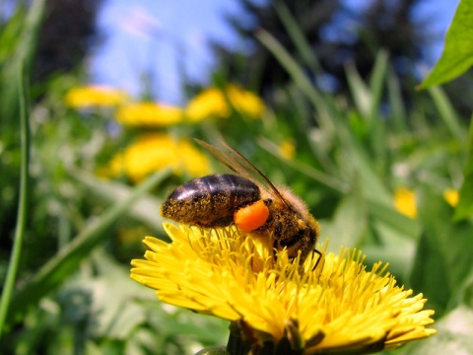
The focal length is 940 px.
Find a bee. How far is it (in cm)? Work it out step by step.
Pixel: (245, 204)
Opposite edges: (178, 186), (318, 232)
Span in pixels = √((318 − 178)² + (232 − 186)²) = 147 px
Actual span ≈ 1.2 cm
Distance from the camera = focal length × actual span / span in pixels = 940 × 1.2 / 147 = 7.7 cm
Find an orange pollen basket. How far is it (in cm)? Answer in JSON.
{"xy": [251, 216], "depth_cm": 7.3}
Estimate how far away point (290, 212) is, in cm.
7.5
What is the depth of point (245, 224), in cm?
7.3
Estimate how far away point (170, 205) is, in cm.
7.3
